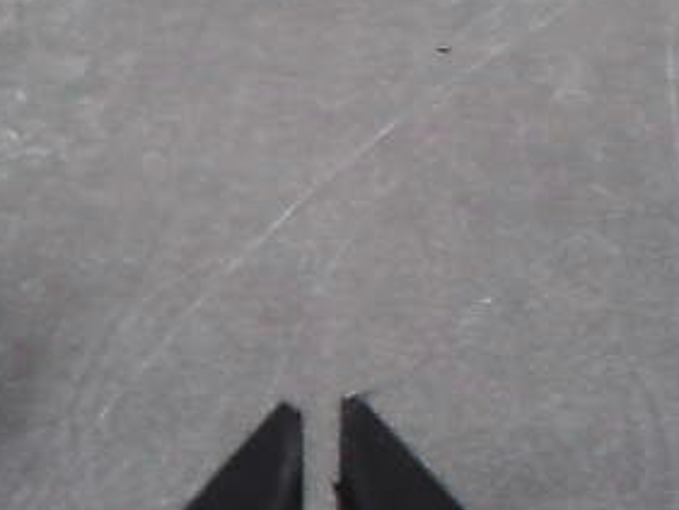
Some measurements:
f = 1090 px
The depth at the point at (x=474, y=378) is 298 mm.
The camera sees the point at (x=573, y=342) at a depth of 312 mm.
The distance from the camera to the point at (x=59, y=42) comes out to 432 mm.
Judging by eye, the point at (x=66, y=109) is 392 mm from the camera.
Seen from the camera, the point at (x=440, y=163) lies at a depth of 381 mm.
The distance from the camera to the point at (x=167, y=284) is 321 mm.
From the lens, the point at (x=436, y=385) is about 296 mm away.
